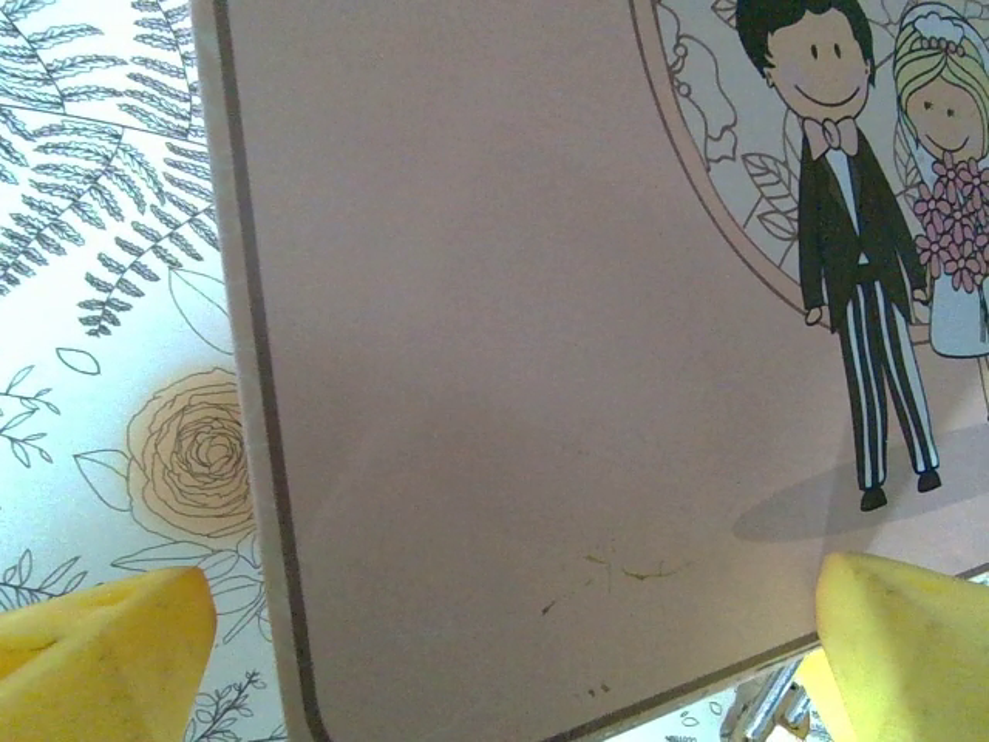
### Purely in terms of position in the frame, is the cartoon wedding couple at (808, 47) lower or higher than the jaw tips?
Higher.

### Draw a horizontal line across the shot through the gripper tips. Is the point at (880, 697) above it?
No.

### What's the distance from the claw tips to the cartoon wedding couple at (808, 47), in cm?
11.0 cm.

